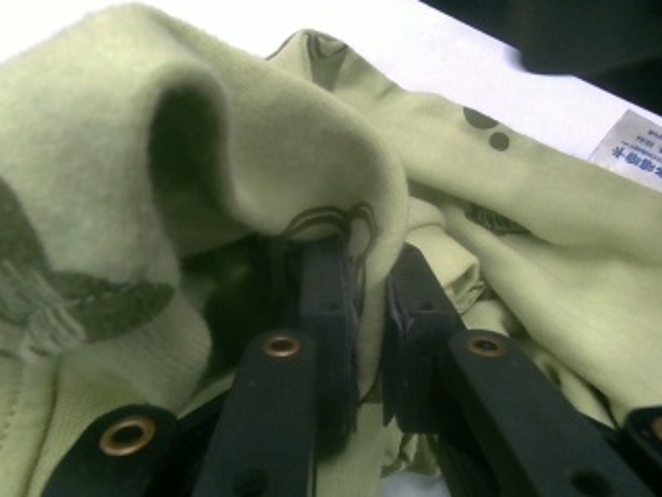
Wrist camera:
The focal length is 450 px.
what is distance of point x=567, y=328 to the camera
I need it in cm. Answer in JSON.
Answer: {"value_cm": 14.7}
what is distance of point x=572, y=303 to the camera
I need it in cm. Answer in JSON.
Answer: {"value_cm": 15.5}
what is distance of point x=214, y=220 to the camera
I need it in cm. Answer in JSON.
Answer: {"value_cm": 9.2}
what is distance of point x=220, y=189 to the camera
I need it in cm. Answer in JSON.
Answer: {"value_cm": 8.4}
what is distance of point x=259, y=264 to the camera
I need it in cm. Answer in JSON.
Answer: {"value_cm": 11.8}
what is distance of point x=298, y=206 to the camera
I need it in cm. Answer in JSON.
Answer: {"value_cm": 9.5}
